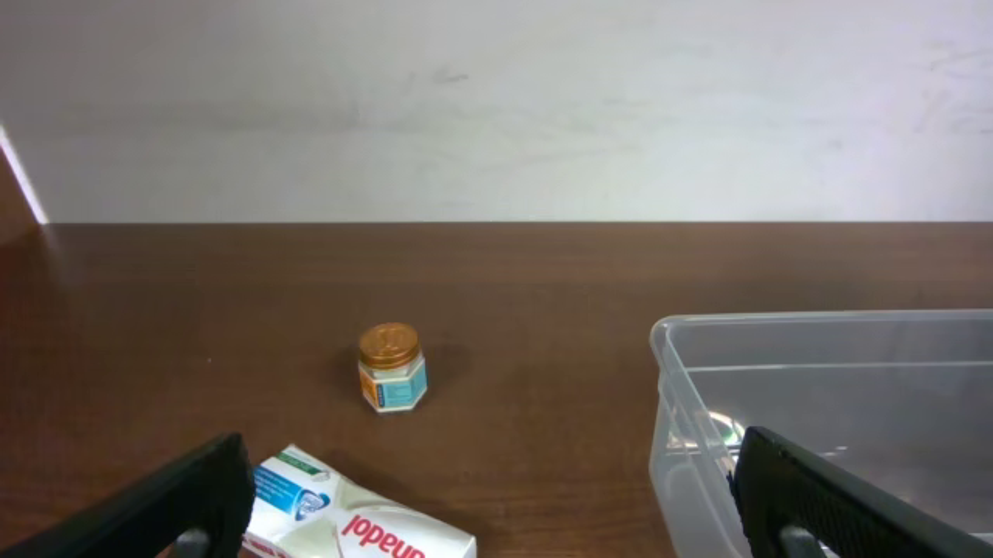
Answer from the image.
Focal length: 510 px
> To remove the part of the container located at (866, 382) from the shot by discarding one half, left or right, which half goes?
[A] right
[B] left
A
> To make the centring error on the container located at (866, 382) worse, should the camera be rotated left or right?
[A] right
[B] left
B
